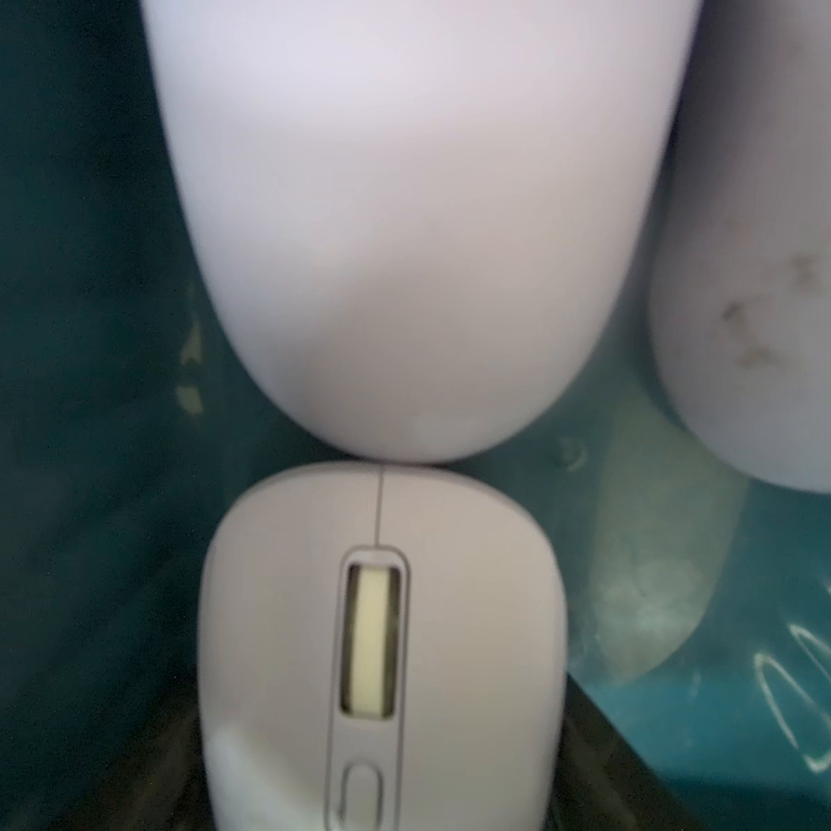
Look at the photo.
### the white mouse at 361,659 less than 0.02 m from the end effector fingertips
No.

